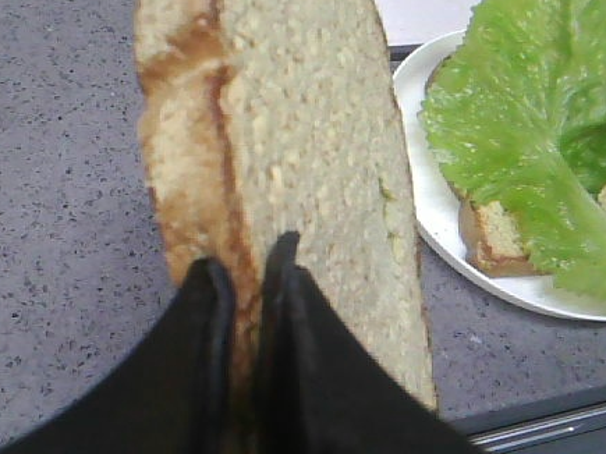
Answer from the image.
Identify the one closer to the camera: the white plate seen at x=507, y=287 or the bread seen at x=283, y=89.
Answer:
The nearer one is the bread.
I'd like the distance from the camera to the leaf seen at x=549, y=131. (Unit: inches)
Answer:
13.7 in, roughly.
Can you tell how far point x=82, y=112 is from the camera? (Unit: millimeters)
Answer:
I'd say 346 mm.
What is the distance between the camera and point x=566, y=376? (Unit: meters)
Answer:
0.332 m, roughly.
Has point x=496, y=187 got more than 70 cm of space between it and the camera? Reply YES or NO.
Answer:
NO
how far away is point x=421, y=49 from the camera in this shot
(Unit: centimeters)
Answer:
The depth is 38.9 cm.
